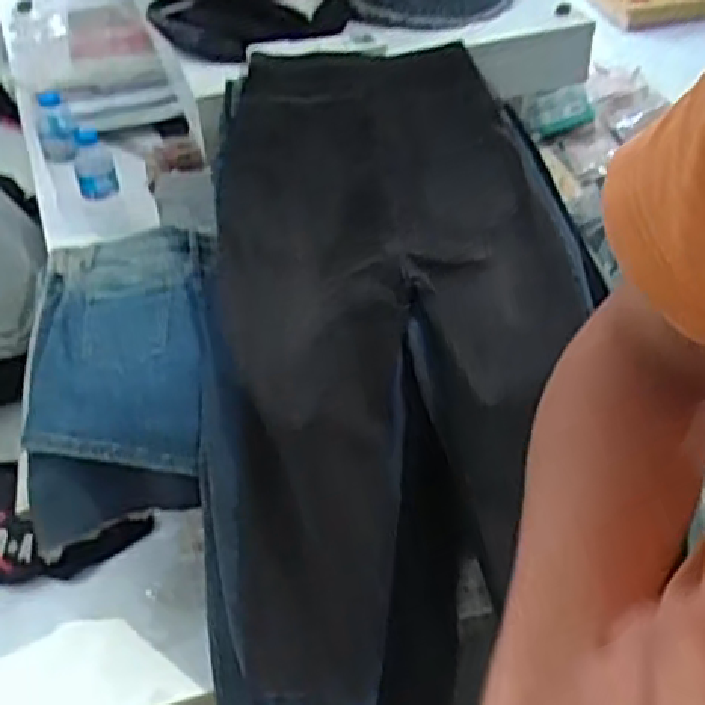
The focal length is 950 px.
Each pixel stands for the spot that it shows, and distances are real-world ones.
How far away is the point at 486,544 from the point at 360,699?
0.279 metres

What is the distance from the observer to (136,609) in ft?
4.462

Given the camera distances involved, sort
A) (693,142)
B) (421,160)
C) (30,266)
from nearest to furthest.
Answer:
(693,142)
(421,160)
(30,266)

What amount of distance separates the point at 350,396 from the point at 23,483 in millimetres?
419

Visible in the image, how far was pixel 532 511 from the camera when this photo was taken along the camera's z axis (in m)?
0.423

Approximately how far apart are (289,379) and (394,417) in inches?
5.36

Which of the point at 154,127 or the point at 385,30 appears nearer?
the point at 385,30

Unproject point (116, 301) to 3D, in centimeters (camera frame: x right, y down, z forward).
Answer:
(-30.9, -6.8, 126.1)

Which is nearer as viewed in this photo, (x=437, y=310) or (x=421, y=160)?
(x=437, y=310)

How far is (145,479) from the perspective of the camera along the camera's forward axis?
1.188m

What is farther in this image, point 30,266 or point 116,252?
point 30,266

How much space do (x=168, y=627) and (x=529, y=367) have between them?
1.988ft

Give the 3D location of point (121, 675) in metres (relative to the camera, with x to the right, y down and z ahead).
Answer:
(-0.298, 0.417, 1.267)

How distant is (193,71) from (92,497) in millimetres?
554

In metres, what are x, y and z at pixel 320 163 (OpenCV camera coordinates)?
(-0.040, -0.239, 1.201)

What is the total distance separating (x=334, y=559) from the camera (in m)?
1.202

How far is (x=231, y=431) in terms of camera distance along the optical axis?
110.7cm

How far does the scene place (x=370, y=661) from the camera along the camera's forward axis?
122.7cm

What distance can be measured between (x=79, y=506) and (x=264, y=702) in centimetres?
32.9

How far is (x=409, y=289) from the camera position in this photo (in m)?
1.108

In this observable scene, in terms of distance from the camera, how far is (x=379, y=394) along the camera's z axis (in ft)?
3.744

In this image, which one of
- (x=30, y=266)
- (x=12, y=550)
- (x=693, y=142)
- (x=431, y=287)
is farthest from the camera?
(x=30, y=266)

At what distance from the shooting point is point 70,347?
48.53 inches
